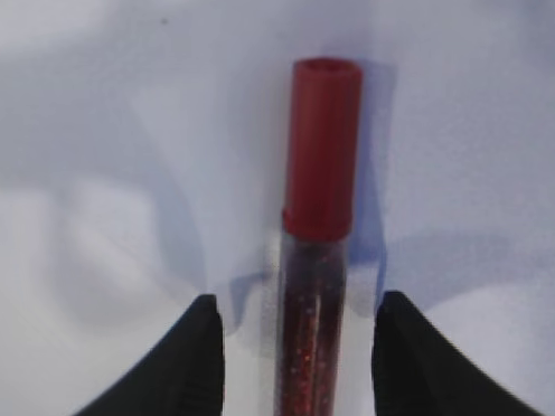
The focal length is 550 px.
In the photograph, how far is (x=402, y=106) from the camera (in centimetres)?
10.4

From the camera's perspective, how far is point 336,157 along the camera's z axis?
9.9 cm

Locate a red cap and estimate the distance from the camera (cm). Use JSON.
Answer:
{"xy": [321, 148], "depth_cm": 9.8}

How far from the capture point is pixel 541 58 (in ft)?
0.321

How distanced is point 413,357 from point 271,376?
0.059 meters

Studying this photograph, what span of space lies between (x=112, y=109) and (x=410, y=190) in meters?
0.062

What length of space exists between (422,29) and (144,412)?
0.253 feet

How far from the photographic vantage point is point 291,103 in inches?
3.94

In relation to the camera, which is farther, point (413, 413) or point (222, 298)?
point (222, 298)

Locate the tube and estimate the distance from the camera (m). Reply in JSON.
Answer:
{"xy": [312, 328], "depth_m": 0.117}

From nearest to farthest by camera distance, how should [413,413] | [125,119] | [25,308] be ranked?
[413,413]
[125,119]
[25,308]

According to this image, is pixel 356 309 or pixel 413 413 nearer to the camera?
pixel 413 413

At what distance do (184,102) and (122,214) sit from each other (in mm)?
30

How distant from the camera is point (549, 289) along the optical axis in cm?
12.1

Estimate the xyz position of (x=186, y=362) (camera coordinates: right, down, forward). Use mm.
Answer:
(-14, 25, 89)

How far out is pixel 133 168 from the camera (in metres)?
0.116

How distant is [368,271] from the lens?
0.403 ft

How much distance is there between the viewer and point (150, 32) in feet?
0.335

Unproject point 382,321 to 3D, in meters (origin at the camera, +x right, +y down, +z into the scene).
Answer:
(0.020, 0.022, 0.107)
